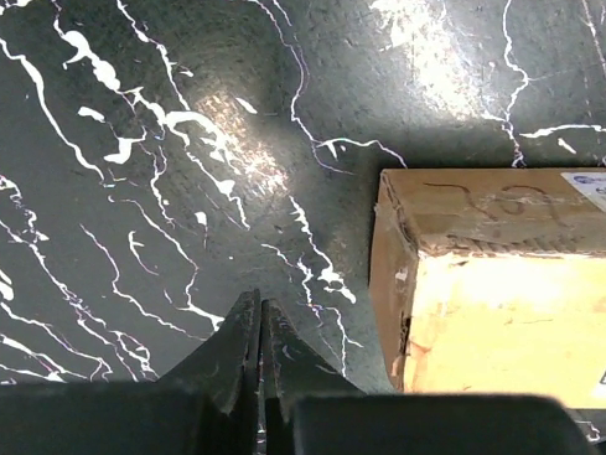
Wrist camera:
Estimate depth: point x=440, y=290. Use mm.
161 mm

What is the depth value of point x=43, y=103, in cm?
20.6 cm

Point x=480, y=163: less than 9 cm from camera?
no

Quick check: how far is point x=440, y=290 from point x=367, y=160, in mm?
81 mm

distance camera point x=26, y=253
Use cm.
24.3 cm

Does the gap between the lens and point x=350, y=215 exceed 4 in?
yes

